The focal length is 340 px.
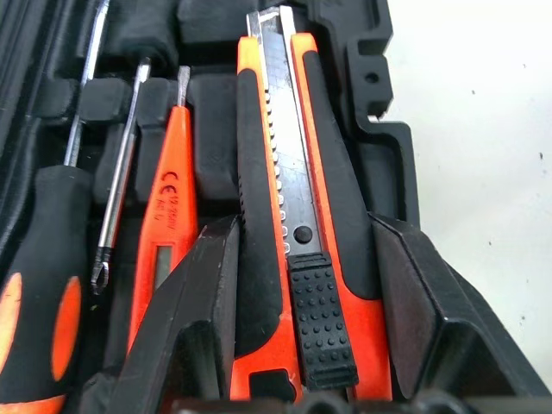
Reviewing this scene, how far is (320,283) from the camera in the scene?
0.298 ft

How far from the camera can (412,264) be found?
0.238ft

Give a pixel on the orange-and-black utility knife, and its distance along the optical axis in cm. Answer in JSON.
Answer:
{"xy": [281, 165], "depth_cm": 10.8}

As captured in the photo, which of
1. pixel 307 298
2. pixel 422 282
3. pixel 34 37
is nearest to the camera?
pixel 422 282

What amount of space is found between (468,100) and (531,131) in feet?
0.079

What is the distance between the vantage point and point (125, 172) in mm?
107

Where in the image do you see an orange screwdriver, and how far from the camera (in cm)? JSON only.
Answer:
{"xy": [163, 216], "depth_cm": 9.6}

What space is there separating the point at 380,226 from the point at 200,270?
50 mm

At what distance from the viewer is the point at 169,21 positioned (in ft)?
0.409

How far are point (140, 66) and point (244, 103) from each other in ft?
0.148

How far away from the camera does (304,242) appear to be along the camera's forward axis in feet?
0.322

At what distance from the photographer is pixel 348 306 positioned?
88mm

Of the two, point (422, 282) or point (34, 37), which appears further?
point (34, 37)

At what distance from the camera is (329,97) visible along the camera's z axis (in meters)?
0.118

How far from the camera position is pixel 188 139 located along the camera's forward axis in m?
0.108

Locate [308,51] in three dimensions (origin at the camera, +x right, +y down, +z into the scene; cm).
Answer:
(1.1, -5.5, 11.8)

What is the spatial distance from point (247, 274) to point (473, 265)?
0.069 m

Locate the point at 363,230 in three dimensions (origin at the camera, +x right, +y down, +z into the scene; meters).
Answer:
(0.025, 0.006, 0.098)

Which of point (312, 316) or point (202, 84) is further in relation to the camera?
point (202, 84)
